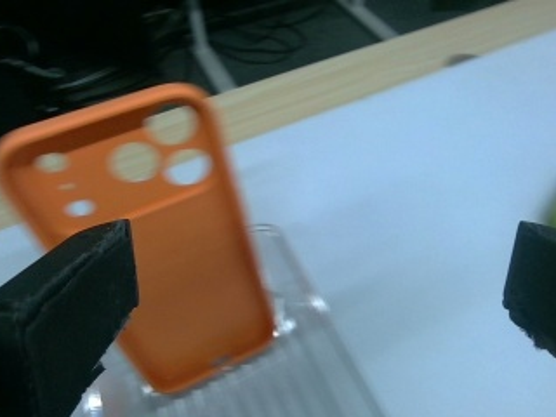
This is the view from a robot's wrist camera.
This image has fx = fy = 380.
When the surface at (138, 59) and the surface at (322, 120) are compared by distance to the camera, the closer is the surface at (322, 120).
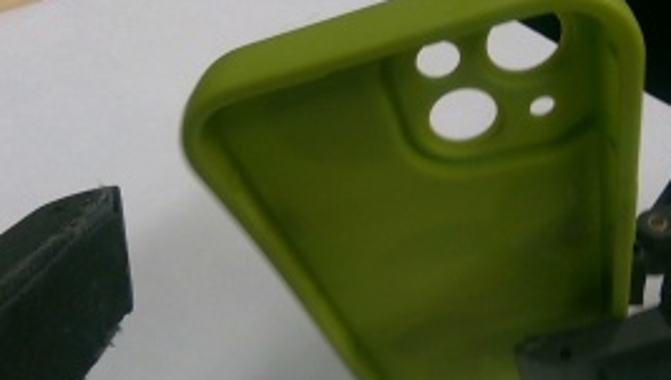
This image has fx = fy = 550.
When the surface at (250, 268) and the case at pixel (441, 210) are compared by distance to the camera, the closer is the case at pixel (441, 210).
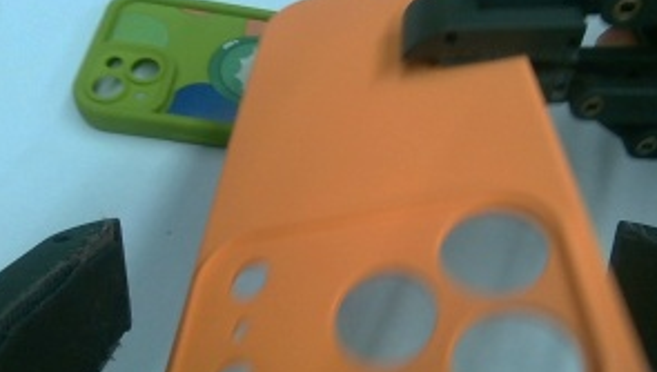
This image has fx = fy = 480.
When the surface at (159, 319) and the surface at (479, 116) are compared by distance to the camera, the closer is the surface at (479, 116).
